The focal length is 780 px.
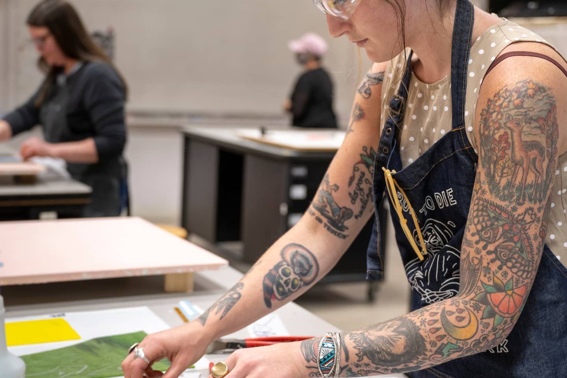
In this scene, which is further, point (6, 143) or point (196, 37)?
point (196, 37)

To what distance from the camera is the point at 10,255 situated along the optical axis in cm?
162

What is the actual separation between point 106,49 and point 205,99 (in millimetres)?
971

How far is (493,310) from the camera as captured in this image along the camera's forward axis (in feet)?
3.28

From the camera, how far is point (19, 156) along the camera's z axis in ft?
10.9

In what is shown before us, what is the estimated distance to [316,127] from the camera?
6.10 meters

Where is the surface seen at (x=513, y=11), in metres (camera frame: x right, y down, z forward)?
(0.88, -0.68, 2.97)

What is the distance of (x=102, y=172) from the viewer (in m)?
3.44

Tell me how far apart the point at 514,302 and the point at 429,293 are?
8.4 inches

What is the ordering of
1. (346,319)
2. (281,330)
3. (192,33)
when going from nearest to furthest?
(281,330), (346,319), (192,33)

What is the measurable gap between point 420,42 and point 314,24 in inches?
251

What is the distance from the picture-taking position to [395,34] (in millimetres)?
1100

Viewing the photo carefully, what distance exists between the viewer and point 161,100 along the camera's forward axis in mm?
6925

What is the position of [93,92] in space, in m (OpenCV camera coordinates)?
(-0.80, -0.41, 3.29)

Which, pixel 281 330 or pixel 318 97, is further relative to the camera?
pixel 318 97

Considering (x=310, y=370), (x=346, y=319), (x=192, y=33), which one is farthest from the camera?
(x=192, y=33)

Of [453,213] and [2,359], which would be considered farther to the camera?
[453,213]

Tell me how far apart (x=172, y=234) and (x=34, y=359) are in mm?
711

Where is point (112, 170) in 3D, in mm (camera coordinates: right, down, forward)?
(-756, -83, 3474)

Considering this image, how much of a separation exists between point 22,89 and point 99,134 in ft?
11.3

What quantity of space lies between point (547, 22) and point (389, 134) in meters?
1.91

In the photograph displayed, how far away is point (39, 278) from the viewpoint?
4.93ft

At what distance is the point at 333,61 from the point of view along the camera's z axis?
7.58 meters
